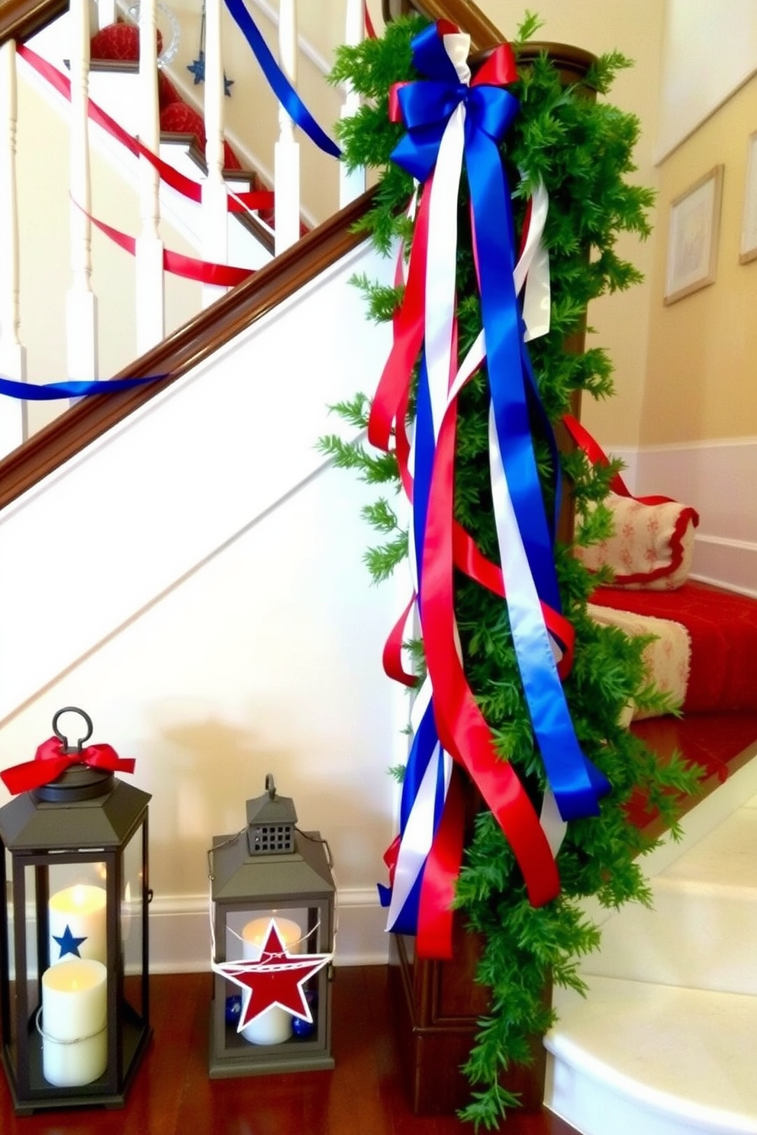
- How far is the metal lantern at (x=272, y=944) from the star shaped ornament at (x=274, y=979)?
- 3.7 cm
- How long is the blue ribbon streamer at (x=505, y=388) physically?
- 75.5 cm
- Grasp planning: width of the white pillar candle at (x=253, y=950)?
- 6.3 cm
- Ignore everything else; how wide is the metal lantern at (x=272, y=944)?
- 13.0 cm
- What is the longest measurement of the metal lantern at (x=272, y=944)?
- 32.6 cm
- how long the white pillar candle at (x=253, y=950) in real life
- 14.3 cm
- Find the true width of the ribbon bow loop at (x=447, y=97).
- 15.2 cm
